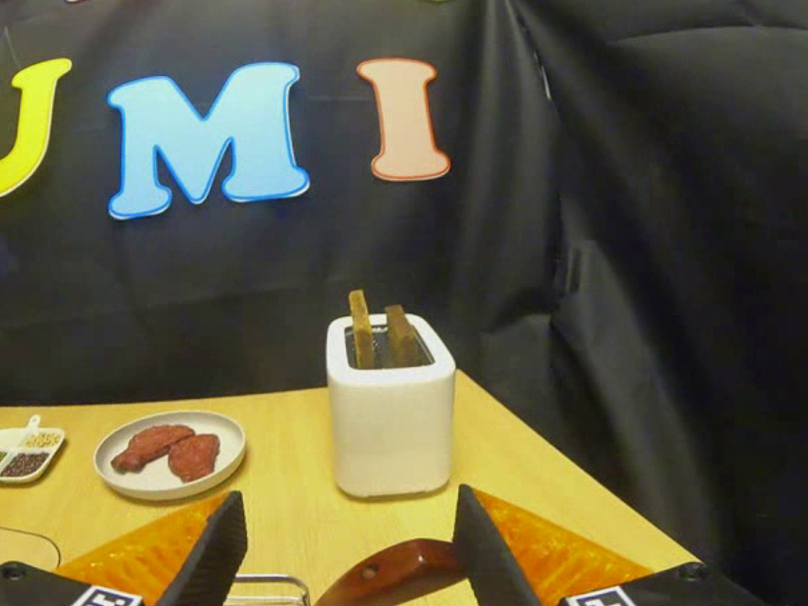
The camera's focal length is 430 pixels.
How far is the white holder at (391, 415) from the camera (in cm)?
40.9
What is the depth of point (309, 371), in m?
0.807
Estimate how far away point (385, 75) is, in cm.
73.1
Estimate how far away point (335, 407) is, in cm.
39.3
